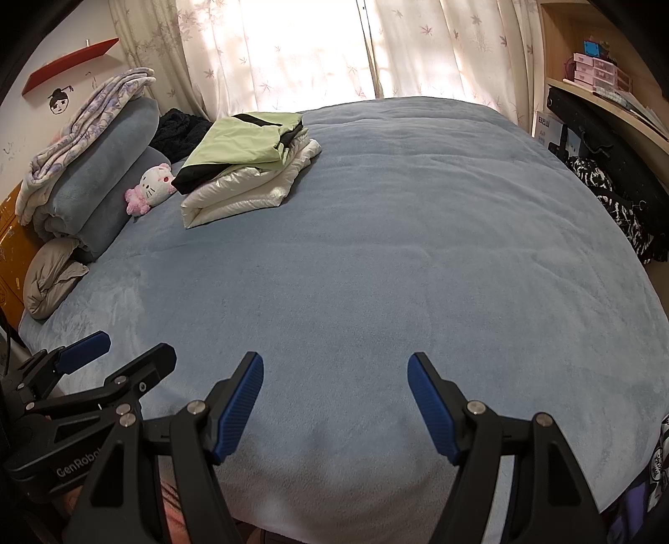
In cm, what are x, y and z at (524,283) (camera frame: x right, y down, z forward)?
(25.4, -0.5, 27.6)

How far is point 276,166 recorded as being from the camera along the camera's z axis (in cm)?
44.4

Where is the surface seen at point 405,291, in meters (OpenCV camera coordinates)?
(0.085, 0.005, 0.305)

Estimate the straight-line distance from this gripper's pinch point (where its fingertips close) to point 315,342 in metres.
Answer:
0.15

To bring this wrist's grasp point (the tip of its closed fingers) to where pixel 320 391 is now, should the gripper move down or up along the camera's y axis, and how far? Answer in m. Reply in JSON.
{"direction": "down", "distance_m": 0.067}

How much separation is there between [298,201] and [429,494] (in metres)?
0.51

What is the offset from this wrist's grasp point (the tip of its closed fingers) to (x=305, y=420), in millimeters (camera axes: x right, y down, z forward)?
(-30, 91, 93)

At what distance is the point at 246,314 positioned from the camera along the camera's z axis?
324 mm

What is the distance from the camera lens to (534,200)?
0.37m

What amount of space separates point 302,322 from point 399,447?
17.7 centimetres

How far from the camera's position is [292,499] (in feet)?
0.56

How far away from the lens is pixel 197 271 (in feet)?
1.34

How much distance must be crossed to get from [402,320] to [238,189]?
40.5cm

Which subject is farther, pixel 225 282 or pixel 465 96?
pixel 465 96

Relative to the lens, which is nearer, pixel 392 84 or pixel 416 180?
pixel 416 180

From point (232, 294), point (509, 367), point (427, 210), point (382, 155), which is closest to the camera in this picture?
point (509, 367)

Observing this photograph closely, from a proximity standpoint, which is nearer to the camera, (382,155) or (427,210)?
(427,210)

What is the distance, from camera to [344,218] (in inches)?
16.69

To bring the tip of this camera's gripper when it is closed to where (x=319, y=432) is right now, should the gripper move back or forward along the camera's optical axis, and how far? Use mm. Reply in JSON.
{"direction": "forward", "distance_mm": 83}

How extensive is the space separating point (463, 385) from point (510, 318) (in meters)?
0.11

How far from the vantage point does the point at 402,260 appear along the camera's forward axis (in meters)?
0.34

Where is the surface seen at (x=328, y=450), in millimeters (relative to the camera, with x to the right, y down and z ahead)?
(-6, 148, 200)

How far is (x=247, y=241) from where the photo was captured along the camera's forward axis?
43.6 cm

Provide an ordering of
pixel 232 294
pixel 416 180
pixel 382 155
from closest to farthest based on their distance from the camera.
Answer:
1. pixel 232 294
2. pixel 416 180
3. pixel 382 155

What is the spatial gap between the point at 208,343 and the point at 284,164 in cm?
35.1

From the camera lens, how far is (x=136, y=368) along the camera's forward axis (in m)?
0.10

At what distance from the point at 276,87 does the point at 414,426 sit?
1494mm
